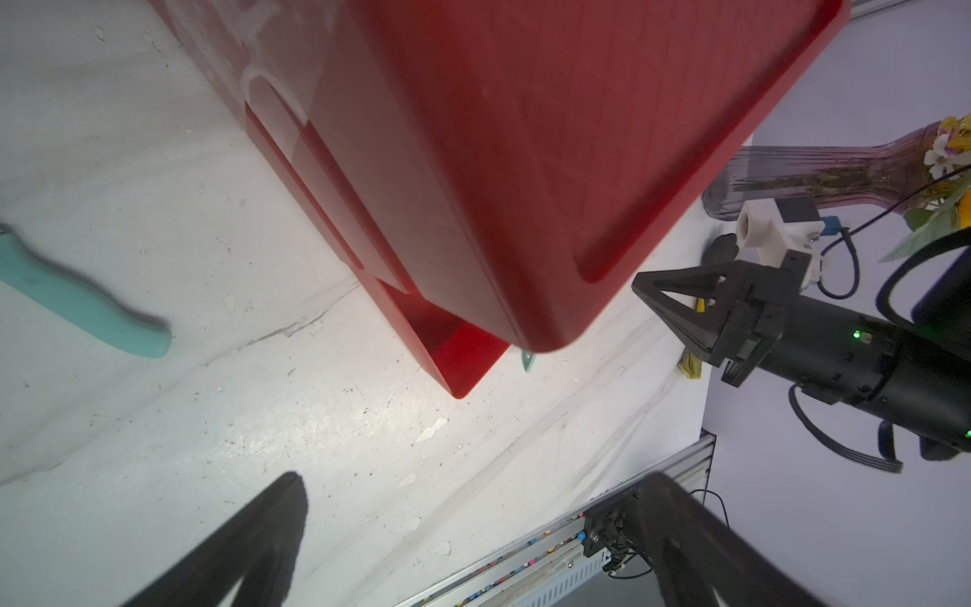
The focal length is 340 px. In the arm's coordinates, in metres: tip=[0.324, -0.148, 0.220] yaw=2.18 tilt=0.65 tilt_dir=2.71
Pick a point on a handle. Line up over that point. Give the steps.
Handle: at (149, 340)
Spot straight below the gripper: (334, 333)
Gap right in the image ≈ -0.103 m
Gap up in the image ≈ 0.013 m (measured in the arm's xy plane; from this camera angle, the point appears below the landing spot)
Image right, in the arm's axes = (cos(yaw), sin(yaw)) = (cos(2.18), sin(2.18)) = (-0.572, 0.820)
Image up, in the arm's axes = (-sin(yaw), cos(yaw)) = (-0.820, -0.572)
Move = gap right * image right + gap up * image up = -0.103 * (-0.572, 0.820) + 0.013 * (-0.820, -0.572) = (0.048, -0.092) m
Goal = tip + move = (0.324, -0.148) + (0.048, -0.092) = (0.372, -0.240) m
Length of the move = sqrt(0.048^2 + (-0.092)^2) = 0.104 m
Lined up to begin with (within 0.02 m)? 0.104 >= 0.02, so no
